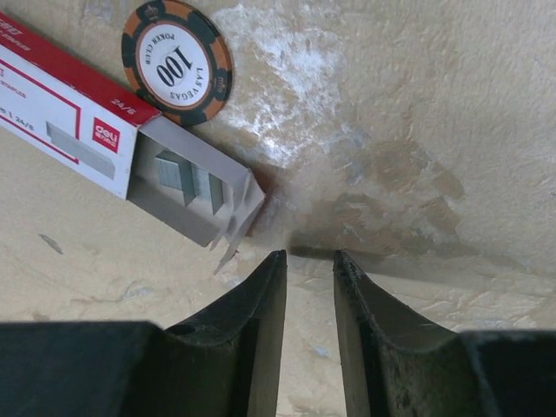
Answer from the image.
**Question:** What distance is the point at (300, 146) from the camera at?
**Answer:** Approximately 13.1 centimetres.

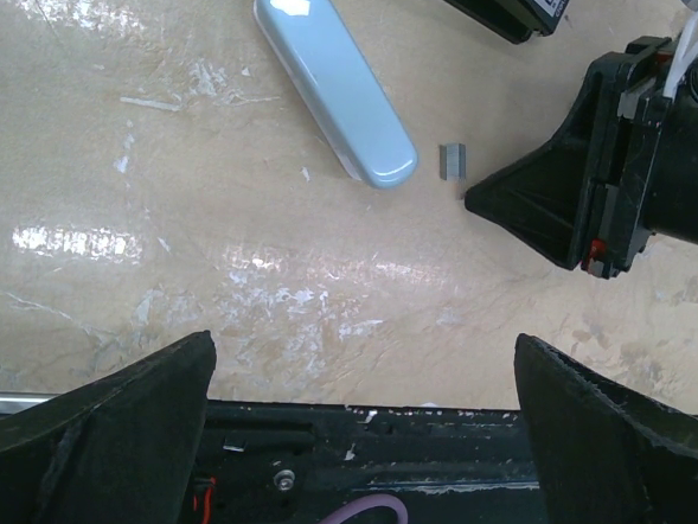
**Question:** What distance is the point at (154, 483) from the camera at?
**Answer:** Approximately 11.2 centimetres.

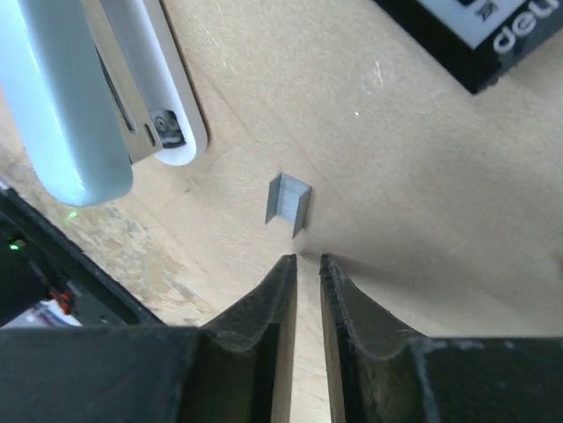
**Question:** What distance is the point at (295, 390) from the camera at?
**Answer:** Approximately 21.8 centimetres.

